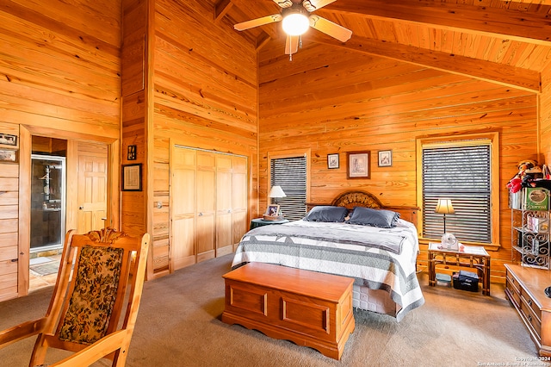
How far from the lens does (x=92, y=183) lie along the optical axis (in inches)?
223

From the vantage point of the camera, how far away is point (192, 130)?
15.1 ft

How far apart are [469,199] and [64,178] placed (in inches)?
284

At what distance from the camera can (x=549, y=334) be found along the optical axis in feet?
6.93

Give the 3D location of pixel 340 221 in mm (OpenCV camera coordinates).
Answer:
(1055, 622, 4355)

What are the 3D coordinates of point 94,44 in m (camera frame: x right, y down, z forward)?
(-2.66, -2.04, 3.93)

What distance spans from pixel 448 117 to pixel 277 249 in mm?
3378

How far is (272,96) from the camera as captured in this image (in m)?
5.91

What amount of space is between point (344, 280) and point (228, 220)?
130 inches

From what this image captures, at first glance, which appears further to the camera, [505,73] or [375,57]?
[375,57]

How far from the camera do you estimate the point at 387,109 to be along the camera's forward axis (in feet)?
15.2

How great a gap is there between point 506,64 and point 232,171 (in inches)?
183

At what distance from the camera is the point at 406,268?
2.69m

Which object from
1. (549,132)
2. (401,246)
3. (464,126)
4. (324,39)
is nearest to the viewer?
(401,246)

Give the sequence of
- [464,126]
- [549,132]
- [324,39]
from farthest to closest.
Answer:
[324,39] → [464,126] → [549,132]

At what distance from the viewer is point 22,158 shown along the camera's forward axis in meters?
3.29

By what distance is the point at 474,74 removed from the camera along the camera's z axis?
12.7 feet

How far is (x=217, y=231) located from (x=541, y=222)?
4710 millimetres

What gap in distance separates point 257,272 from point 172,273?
6.76 feet

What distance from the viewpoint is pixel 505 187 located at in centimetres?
376

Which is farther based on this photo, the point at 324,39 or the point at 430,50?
the point at 324,39

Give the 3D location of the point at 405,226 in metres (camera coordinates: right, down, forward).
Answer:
(1.90, 0.63, 3.94)

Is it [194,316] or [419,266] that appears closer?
[194,316]
